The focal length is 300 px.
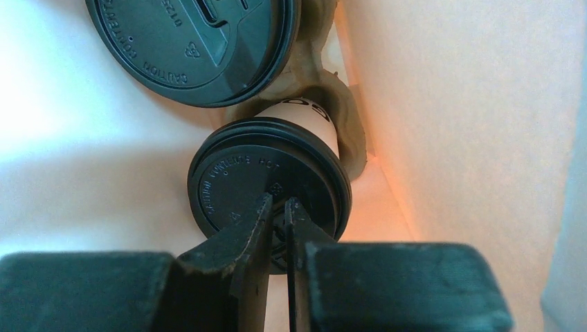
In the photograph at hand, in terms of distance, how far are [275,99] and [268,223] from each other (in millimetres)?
104

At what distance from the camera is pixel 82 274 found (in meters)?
0.033

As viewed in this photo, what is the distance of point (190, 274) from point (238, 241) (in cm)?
4.4

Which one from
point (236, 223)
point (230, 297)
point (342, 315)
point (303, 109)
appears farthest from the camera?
point (303, 109)

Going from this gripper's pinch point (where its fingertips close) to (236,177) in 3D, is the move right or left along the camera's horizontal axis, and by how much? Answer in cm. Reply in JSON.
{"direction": "left", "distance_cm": 2.0}

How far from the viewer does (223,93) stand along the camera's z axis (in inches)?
5.34

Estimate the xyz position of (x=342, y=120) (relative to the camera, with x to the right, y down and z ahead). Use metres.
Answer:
(0.037, -0.032, 0.215)

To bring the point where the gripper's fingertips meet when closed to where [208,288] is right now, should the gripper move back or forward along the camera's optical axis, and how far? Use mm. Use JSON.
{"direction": "back", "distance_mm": 101}

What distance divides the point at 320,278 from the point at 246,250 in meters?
0.053

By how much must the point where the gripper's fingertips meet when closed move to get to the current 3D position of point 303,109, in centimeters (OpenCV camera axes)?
(1.4, -5.1, 2.8)

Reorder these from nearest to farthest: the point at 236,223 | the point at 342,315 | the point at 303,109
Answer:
1. the point at 342,315
2. the point at 236,223
3. the point at 303,109

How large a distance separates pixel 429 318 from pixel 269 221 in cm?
10.0

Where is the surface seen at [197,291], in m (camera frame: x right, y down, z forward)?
(-0.015, 0.020, 0.047)

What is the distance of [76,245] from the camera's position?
14.7 cm

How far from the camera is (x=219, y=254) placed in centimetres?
7.4

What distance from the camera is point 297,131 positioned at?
13.4 centimetres

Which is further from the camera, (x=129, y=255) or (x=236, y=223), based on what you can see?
(x=236, y=223)

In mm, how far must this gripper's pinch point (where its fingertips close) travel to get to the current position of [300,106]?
64

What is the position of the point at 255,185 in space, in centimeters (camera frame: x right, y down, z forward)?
(-1.6, 1.0, 14.1)

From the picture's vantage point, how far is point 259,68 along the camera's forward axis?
0.126 metres

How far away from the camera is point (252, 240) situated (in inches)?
3.54

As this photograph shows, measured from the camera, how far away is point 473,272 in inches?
1.29

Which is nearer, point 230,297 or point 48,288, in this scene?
point 48,288

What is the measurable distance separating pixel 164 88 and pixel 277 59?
5.5cm

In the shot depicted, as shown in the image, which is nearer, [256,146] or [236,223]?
[236,223]

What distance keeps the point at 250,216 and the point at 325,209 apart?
42 millimetres

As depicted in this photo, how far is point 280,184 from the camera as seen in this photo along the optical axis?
0.138m
